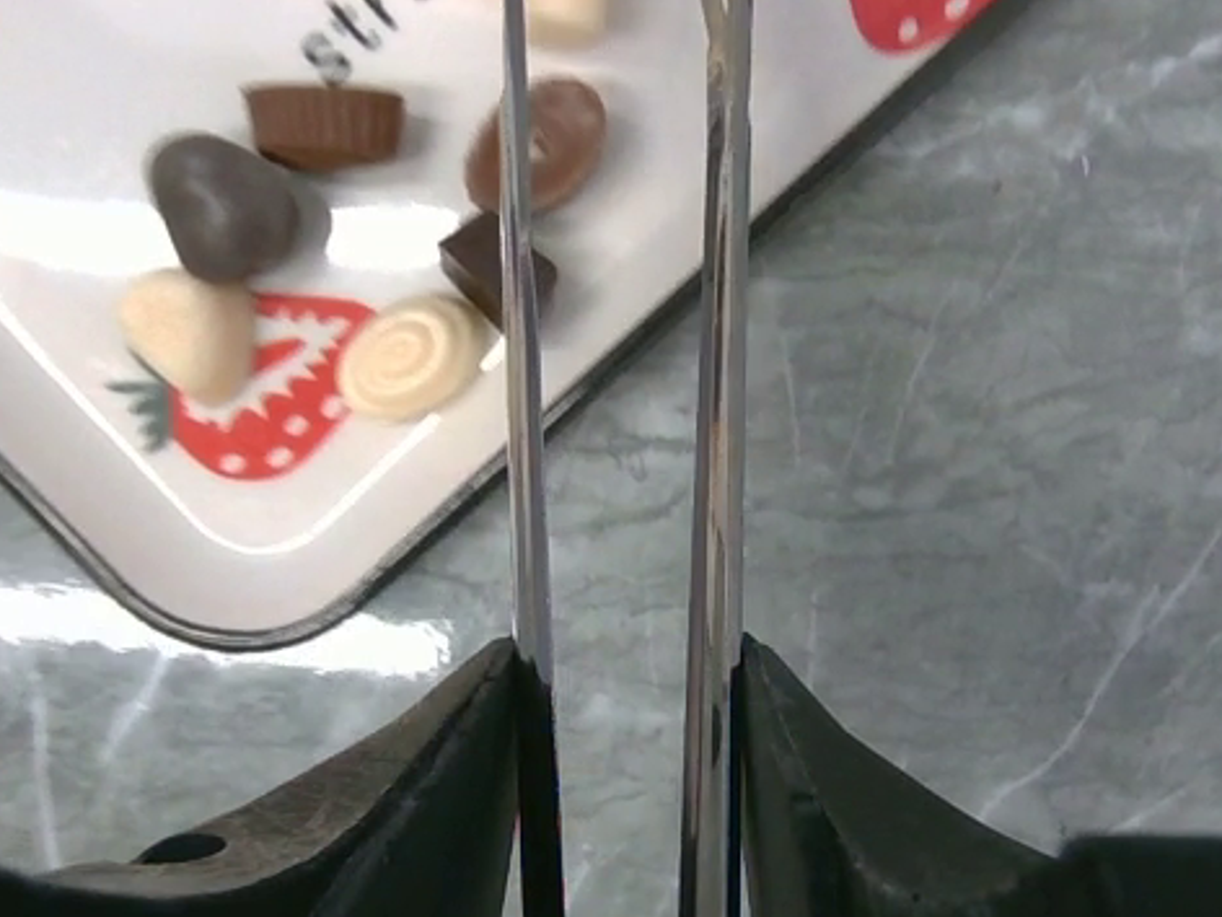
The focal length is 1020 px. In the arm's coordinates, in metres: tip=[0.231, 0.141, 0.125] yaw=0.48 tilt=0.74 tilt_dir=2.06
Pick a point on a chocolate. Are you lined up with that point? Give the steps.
Chocolate: pixel (309, 125)
Going straight down, the gripper lands at: (650, 552)
Error right in the picture ≈ -0.076 m
Error up in the picture ≈ 0.101 m
Picture right, in the arm's axes = (cos(yaw), sin(yaw)) = (cos(0.48), sin(0.48)) = (0.887, 0.462)
Picture up, in the arm's axes = (-sin(yaw), cos(yaw)) = (-0.462, 0.887)
Move = error right × picture right + error up × picture up = -0.076 × (0.887, 0.462) + 0.101 × (-0.462, 0.887) = (-0.114, 0.054) m
Goal = tip + move = (0.231, 0.141) + (-0.114, 0.054) = (0.117, 0.195) m
Distance to move = √((-0.114)² + 0.054²) = 0.126 m
Lined up (within 0.02 m)? 0.126 ≥ 0.02, so no
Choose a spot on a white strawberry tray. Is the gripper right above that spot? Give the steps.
White strawberry tray: pixel (3, 66)
Going straight down, the gripper lands at: (650, 552)
Error right in the picture ≈ -0.156 m
Error up in the picture ≈ 0.120 m
Picture right, in the arm's axes = (cos(yaw), sin(yaw)) = (cos(0.48), sin(0.48)) = (0.887, 0.462)
Picture up, in the arm's axes = (-sin(yaw), cos(yaw)) = (-0.462, 0.887)
Move = error right × picture right + error up × picture up = -0.156 × (0.887, 0.462) + 0.120 × (-0.462, 0.887) = (-0.194, 0.034) m
Goal = tip + move = (0.231, 0.141) + (-0.194, 0.034) = (0.037, 0.175) m
Distance to move = √((-0.194)² + 0.034²) = 0.197 m
Lined up (within 0.02 m)? 0.197 ≥ 0.02, so no
